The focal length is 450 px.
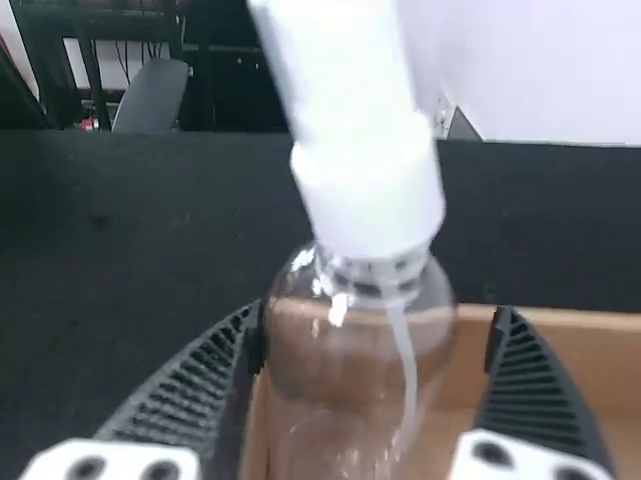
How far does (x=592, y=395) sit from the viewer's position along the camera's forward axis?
164 mm

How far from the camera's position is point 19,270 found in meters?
0.218

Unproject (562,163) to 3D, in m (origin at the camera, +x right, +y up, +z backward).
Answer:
(0.174, 0.050, -0.320)

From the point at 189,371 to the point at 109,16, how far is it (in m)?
1.180

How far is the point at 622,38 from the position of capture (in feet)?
2.161

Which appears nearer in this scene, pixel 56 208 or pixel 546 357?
pixel 546 357

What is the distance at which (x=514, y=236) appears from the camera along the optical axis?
0.257 meters

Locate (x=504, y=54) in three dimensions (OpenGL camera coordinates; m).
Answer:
(0.422, 0.403, -1.017)

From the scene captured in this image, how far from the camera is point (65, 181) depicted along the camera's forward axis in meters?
0.275

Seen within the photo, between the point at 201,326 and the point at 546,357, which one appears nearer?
the point at 546,357

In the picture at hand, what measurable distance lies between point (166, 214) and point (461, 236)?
6.50 inches

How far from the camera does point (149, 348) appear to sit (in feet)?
0.615

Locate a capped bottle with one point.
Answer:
(351, 401)

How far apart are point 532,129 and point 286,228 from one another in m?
0.831

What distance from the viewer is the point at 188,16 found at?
1137 millimetres

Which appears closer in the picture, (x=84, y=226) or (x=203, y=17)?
(x=84, y=226)

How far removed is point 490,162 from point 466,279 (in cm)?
12.2

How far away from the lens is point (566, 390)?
87mm
